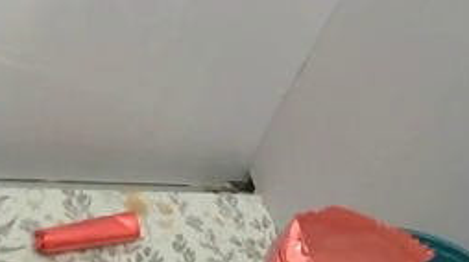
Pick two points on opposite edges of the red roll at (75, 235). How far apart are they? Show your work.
Physical size ≈ 11.9 cm
Edge pixels: (33, 242), (139, 225)
Apparent size = √((139 - 33)² + (242 - 225)²) = 107 px
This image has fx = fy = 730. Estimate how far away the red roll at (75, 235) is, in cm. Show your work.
Depth = focal length · physical size / apparent size = 730 · 11.9 / 107 = 81.2 cm
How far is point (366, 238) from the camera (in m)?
0.166
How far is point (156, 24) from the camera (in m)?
0.792
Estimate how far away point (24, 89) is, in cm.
79.0
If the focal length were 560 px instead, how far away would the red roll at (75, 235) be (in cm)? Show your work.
Depth = focal length · physical size / apparent size = 560 · 11.9 / 107 = 62.3 cm
